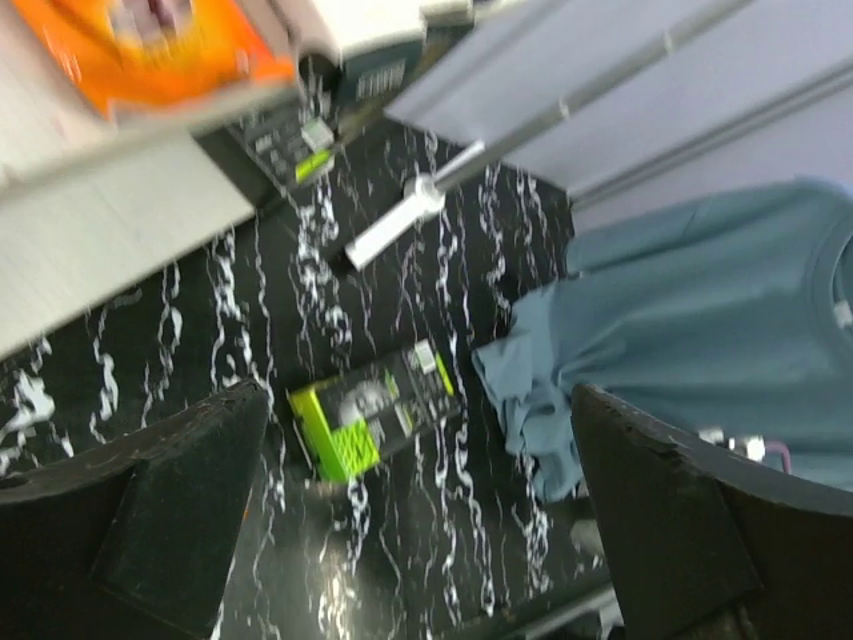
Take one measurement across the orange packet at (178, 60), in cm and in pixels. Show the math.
True size ≈ 7.7 cm
Opposite edges: (55, 60), (289, 60)
Apparent size = 289 - 55 = 234 px
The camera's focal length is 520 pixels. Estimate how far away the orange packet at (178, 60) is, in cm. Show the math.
Distance from the camera = focal length × true size / apparent size = 520 × 7.7 / 234 = 17.1 cm
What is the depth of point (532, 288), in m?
0.903
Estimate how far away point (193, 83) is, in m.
0.169
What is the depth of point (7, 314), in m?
0.362
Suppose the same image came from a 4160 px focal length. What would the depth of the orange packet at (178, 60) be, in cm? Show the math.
Distance from the camera = focal length × true size / apparent size = 4160 × 7.7 / 234 = 136.9 cm
